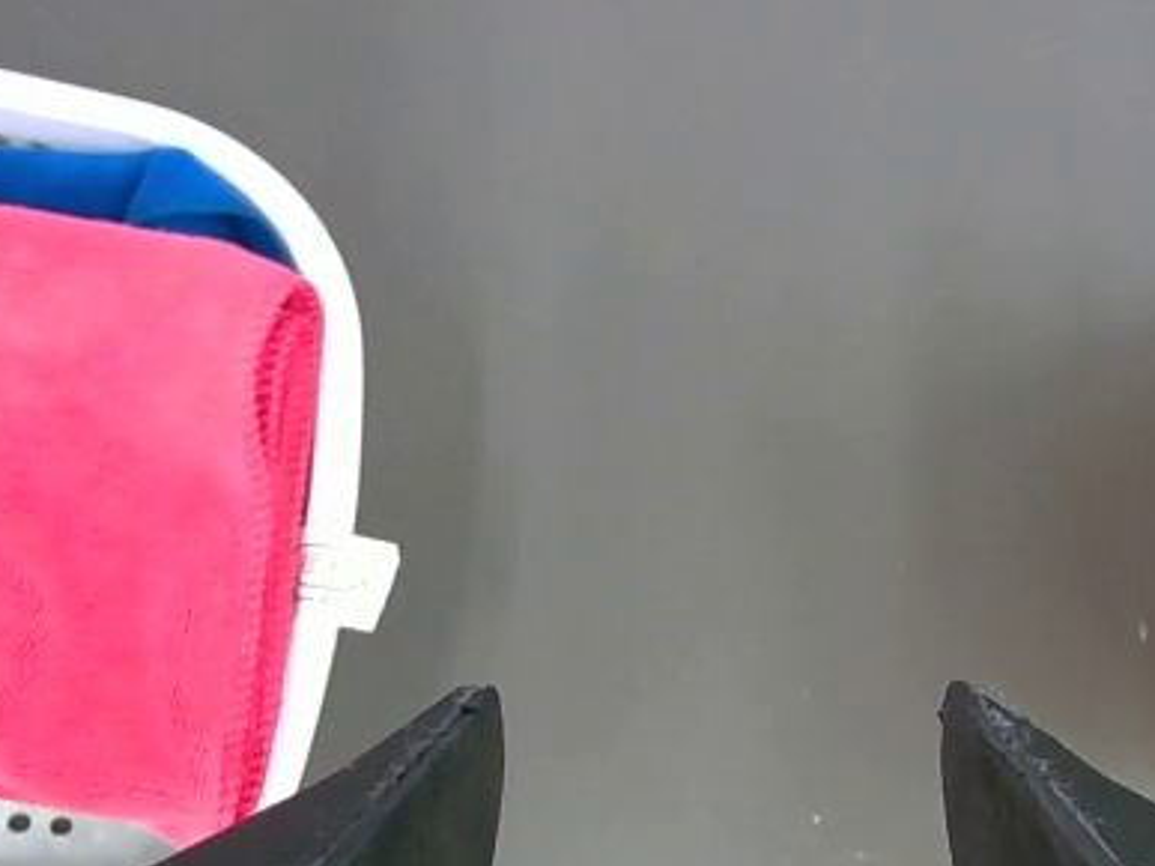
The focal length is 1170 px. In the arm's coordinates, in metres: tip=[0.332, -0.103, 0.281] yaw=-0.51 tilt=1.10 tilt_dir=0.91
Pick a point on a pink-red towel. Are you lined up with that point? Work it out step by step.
Pink-red towel: pixel (28, 425)
Going straight down, the gripper lands at: (518, 775)
Error right in the picture ≈ -0.133 m
Error up in the picture ≈ 0.082 m
Picture right, in the arm's axes = (cos(yaw), sin(yaw)) = (cos(-0.51), sin(-0.51)) = (0.873, -0.488)
Picture up, in the arm's axes = (-sin(yaw), cos(yaw)) = (0.488, 0.873)
Move = error right × picture right + error up × picture up = -0.133 × (0.873, -0.488) + 0.082 × (0.488, 0.873) = (-0.076, 0.136) m
New position = tip + move = (0.332, -0.103) + (-0.076, 0.136) = (0.256, 0.033) m
Distance to move = √((-0.076)² + 0.136²) = 0.156 m
Lined up (within 0.02 m)? 0.156 ≥ 0.02, so no
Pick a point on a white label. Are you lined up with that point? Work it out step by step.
White label: pixel (347, 574)
Going straight down, the gripper lands at: (518, 775)
Error right in the picture ≈ -0.055 m
Error up in the picture ≈ 0.049 m
Picture right, in the arm's axes = (cos(yaw), sin(yaw)) = (cos(-0.51), sin(-0.51)) = (0.873, -0.488)
Picture up, in the arm's axes = (-sin(yaw), cos(yaw)) = (0.488, 0.873)
Move = error right × picture right + error up × picture up = -0.055 × (0.873, -0.488) + 0.049 × (0.488, 0.873) = (-0.024, 0.070) m
New position = tip + move = (0.332, -0.103) + (-0.024, 0.070) = (0.308, -0.033) m
Distance to move = √((-0.024)² + 0.070²) = 0.074 m
Lined up (within 0.02 m)? 0.074 ≥ 0.02, so no
